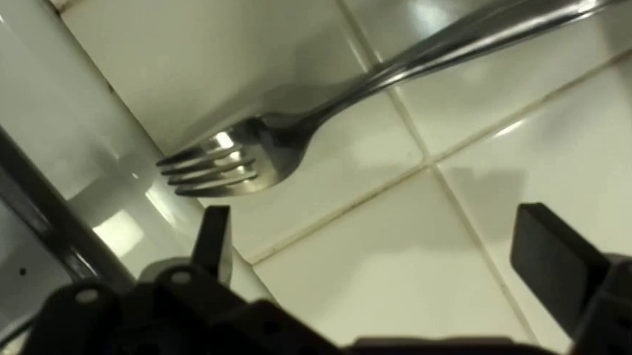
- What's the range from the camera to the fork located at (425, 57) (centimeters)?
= 18.0
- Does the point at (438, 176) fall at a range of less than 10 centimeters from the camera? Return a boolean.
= False
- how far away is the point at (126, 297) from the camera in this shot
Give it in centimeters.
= 11.4
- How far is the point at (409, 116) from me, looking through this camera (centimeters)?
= 18.9
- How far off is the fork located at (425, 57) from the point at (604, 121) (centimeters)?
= 7.0
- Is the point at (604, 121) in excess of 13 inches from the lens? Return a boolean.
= False
